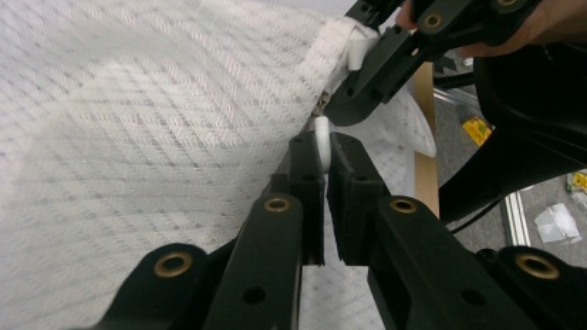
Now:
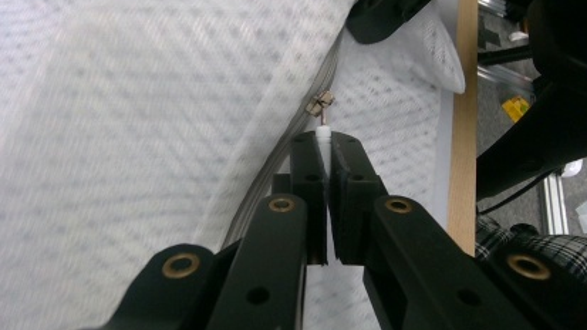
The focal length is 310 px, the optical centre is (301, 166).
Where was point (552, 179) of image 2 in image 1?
[512, 194]
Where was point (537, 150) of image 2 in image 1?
[493, 180]
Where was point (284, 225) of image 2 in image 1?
on the gripper
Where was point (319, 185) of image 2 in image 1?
on the gripper
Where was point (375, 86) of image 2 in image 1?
hidden
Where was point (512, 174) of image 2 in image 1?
[473, 201]
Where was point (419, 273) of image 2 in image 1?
on the gripper
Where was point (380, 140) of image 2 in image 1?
hidden
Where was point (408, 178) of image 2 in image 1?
hidden
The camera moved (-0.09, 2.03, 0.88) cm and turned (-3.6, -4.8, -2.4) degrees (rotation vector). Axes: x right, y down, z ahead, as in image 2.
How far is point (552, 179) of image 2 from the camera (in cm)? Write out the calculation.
Same point in image 1: (512, 194)
Lens distortion: small
Without the rotation = (512, 194) rotated by (3.6, 4.8, 2.4) degrees = (550, 185)
Parallax in y = 185 - 179 = 6 px, too small to triangulate
Depth: about 100.3 cm
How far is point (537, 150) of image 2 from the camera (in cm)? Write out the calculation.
Same point in image 1: (493, 180)
Lens distortion: small
Without the rotation = (493, 180) rotated by (3.6, 4.8, 2.4) degrees = (530, 170)
Parallax in y = 170 - 150 = 20 px
Pixels from centre = 170 - 166 = 4 px
Depth = (focal length * move down - pixels from centre * move ahead) / parallax = (310 * 2.03 - 4 * 0.88) / 20 = (629.3 - 3.52) / 20 = 625.78 / 20 = 31.3 cm
